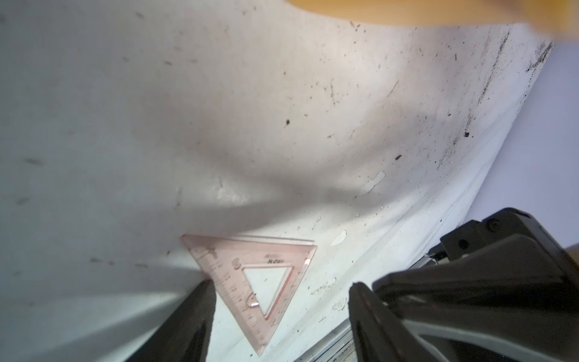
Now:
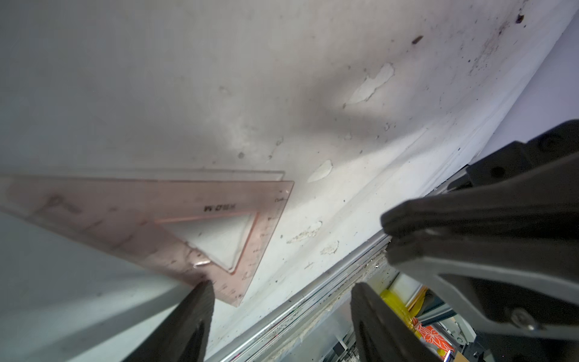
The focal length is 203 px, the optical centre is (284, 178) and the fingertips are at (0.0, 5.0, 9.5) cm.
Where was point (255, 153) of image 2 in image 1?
[305, 226]
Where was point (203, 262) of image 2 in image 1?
[254, 304]
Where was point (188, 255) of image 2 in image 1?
[249, 297]
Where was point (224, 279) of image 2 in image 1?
[260, 323]
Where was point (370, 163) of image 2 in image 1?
[371, 232]
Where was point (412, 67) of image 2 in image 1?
[396, 171]
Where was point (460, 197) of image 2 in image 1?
[428, 271]
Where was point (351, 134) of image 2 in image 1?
[359, 213]
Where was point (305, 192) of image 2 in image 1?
[327, 253]
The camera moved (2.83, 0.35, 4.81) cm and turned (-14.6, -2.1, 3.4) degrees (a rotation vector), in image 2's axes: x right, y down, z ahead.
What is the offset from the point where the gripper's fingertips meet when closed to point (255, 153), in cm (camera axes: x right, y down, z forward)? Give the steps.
Match in image 1: (305, 226)
Lens distortion: small
Without the rotation = (305, 226) rotated by (14.6, 2.1, -3.4) degrees = (313, 172)
Shift in x = 313 - 255 = 58 px
Pixels from centre = 313 - 284 = 29 px
Depth = (focal length × move right - pixels from centre × move ahead) / shift = (203 × 2.83 - 29 × 4.81) / 58 = (574.49 - 139.49) / 58 = 435 / 58 = 7.5 cm
Right of the camera = (x - centre x) × depth / focal length = (255 - 284) × 7.5 / 203 = -1.1 cm
Down from the camera = (y - centre y) × depth / focal length = (153 - 178) × 7.5 / 203 = -0.9 cm
Offset = (right, down, depth) - fingertips = (-1.1, -0.9, 7.5) - (0.0, 5.0, 9.5) = (-1.1, -5.9, -2.0) cm
Would the fingertips close on that exact spot? no
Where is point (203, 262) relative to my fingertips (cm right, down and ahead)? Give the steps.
Match in image 1: (254, 304)
Lens distortion: small
Without the rotation = (254, 304) rotated by (14.6, 2.1, -3.4) degrees = (270, 242)
Shift in x = 270 - 203 = 67 px
Pixels from centre = 270 - 284 = -14 px
Depth = (focal length × move right - pixels from centre × move ahead) / shift = (203 × 2.83 - (-14) × 4.81) / 67 = (574.49 - (-67.34)) / 67 = 641.83 / 67 = 9.6 cm
Right of the camera ≈ -3.8 cm
Down from the camera ≈ 3.7 cm
Offset = (right, down, depth) - fingertips = (-3.8, 3.7, 9.6) - (0.0, 5.0, 9.5) = (-3.8, -1.3, 0.1) cm
Would the fingertips close on that exact spot? maybe
